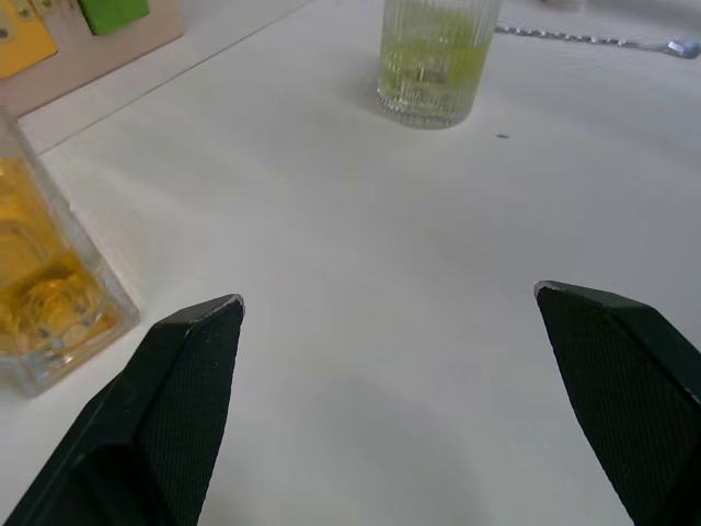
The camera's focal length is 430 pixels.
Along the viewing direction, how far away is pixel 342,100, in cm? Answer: 30.4 cm from the camera.
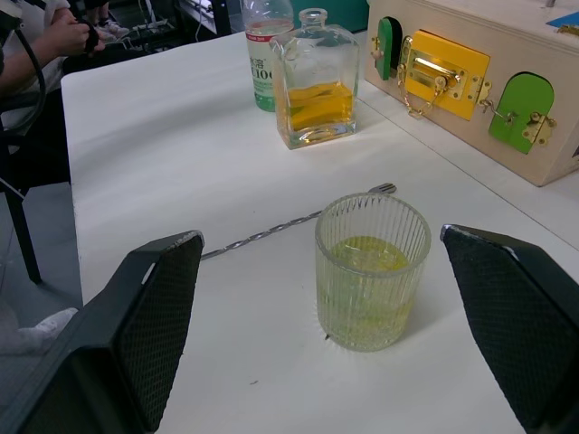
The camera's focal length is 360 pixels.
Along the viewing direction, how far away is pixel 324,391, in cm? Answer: 23.2 cm from the camera.
